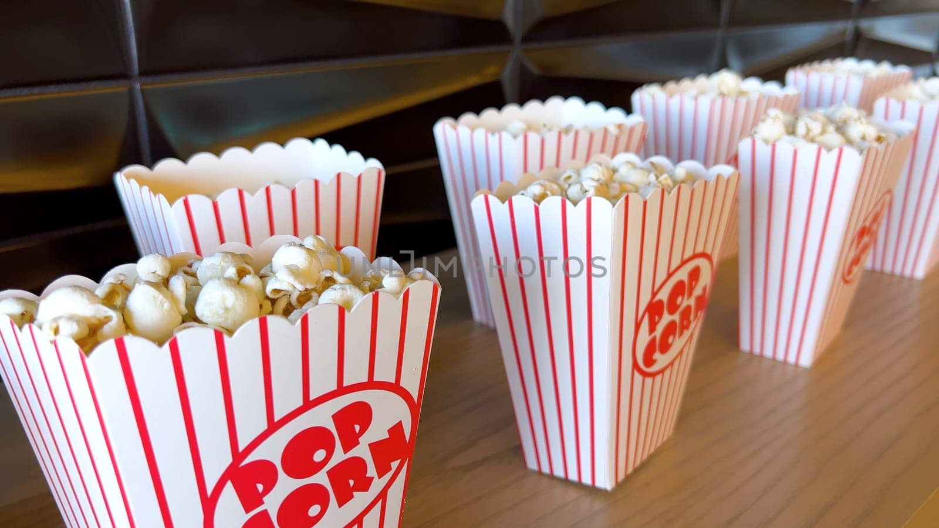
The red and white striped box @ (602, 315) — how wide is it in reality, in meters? About 0.117 meters.
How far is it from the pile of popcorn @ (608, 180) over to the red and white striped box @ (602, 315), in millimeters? About 86 millimeters.
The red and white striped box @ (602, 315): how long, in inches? About 7.1 inches.
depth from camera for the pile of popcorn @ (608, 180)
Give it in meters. About 0.638 meters.
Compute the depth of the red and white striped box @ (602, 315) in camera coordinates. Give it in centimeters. About 59.5 centimeters.
